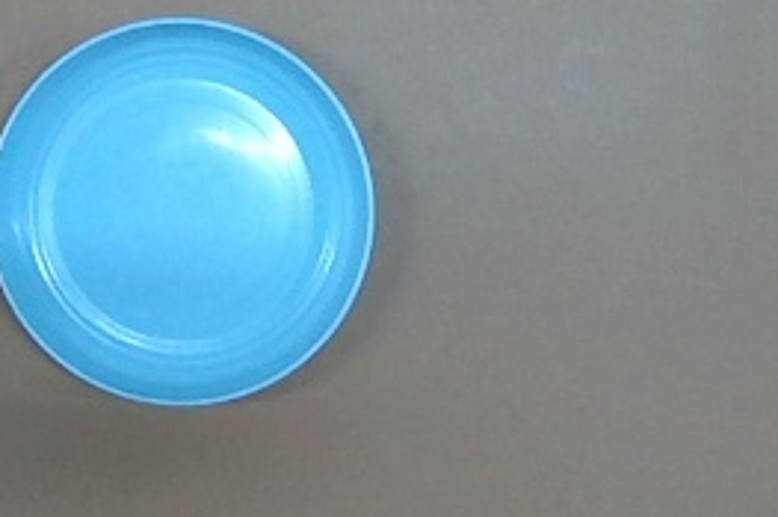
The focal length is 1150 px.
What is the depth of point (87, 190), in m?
0.599
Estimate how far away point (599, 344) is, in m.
0.604
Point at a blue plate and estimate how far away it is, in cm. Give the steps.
Pixel: (178, 190)
Edge pixels: (180, 19), (180, 403)
Size in pixels = 403 - 19 = 384 px
Real size ~ 19.6 cm
Distance = focal length * real size / size in pixels = 1150 * 19.6 / 384 = 58.7 cm
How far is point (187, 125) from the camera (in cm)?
59.7
